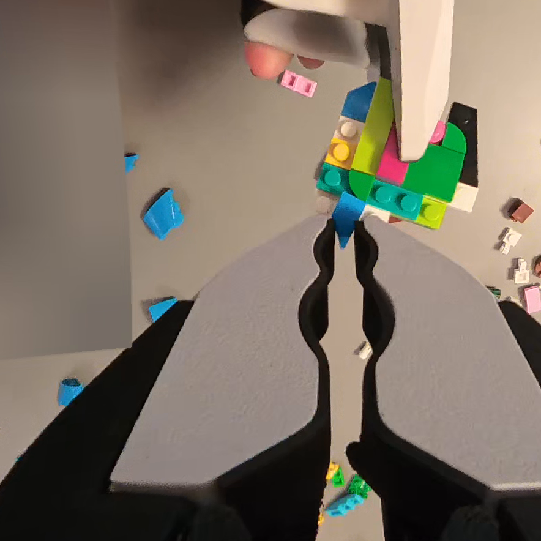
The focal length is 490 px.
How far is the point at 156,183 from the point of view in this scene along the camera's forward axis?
285 millimetres

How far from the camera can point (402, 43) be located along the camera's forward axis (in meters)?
0.123

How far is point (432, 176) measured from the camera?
14.0 cm

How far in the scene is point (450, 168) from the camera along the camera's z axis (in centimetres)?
14.0

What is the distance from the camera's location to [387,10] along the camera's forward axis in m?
0.131

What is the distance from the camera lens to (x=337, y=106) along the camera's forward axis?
0.252 m

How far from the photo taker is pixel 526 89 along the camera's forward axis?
23.3cm
